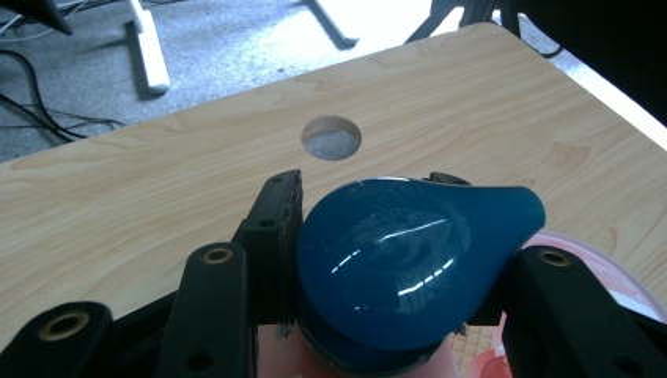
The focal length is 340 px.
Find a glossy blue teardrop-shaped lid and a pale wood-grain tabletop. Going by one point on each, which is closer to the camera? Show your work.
Glossy blue teardrop-shaped lid: at (401, 263), depth ≈ 7.1 cm
Pale wood-grain tabletop: at (158, 189), depth ≈ 25.1 cm
Compare the depths: 7.1 < 25.1
Closer to the camera: glossy blue teardrop-shaped lid
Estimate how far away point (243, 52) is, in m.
1.324
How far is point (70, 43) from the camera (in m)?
1.336
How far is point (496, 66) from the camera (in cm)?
34.0
